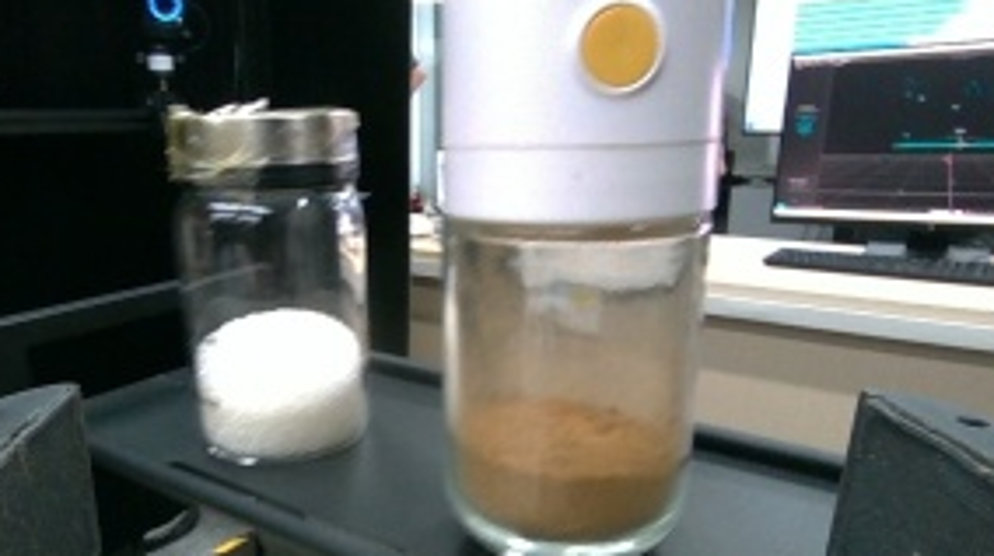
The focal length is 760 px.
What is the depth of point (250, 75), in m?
1.397
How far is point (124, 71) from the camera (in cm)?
135.2
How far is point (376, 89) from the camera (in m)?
1.333
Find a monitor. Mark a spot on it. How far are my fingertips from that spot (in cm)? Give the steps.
Where the fingertips would meet: pixel (447, 400), depth ≈ 11.2 cm
Monitor: pixel (953, 138), depth ≈ 151.6 cm
Forward = object depth - fingertip depth = 151.6 - 11.2 = 140.4 cm
Right of the fingertips ≈ 112.9 cm
Down from the fingertips ≈ -44.5 cm
Total distance = √(forward² + right² + down²) = √(140.4² + 112.9² + (-44.5)²) = 185.6 cm
